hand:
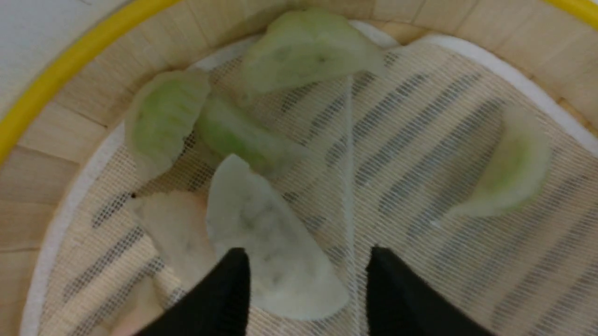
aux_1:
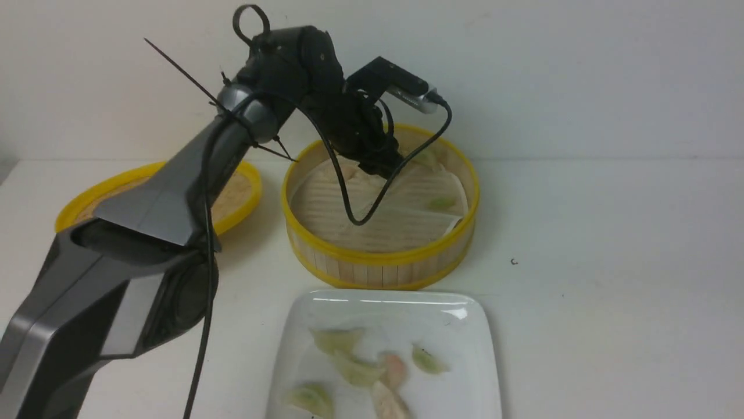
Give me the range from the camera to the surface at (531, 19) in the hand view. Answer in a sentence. The range from the camera to the surface at (531, 19) in the hand view is 14.8 cm.
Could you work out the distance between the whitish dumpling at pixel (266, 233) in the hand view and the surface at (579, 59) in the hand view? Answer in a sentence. Measured point to point, the whitish dumpling at pixel (266, 233) in the hand view and the surface at (579, 59) in the hand view are 12.7 cm apart.
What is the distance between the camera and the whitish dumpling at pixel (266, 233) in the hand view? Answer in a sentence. The camera depth at the whitish dumpling at pixel (266, 233) in the hand view is 14.2 cm.
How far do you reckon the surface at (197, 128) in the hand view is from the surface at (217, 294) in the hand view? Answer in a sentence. From the surface at (197, 128) in the hand view to the surface at (217, 294) in the hand view it is 7.3 cm.
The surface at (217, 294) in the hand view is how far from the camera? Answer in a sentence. From where the picture was taken, the surface at (217, 294) in the hand view is about 8.8 cm away.
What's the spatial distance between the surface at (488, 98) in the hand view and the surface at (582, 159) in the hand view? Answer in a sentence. The straight-line distance between the surface at (488, 98) in the hand view and the surface at (582, 159) in the hand view is 4.2 cm.
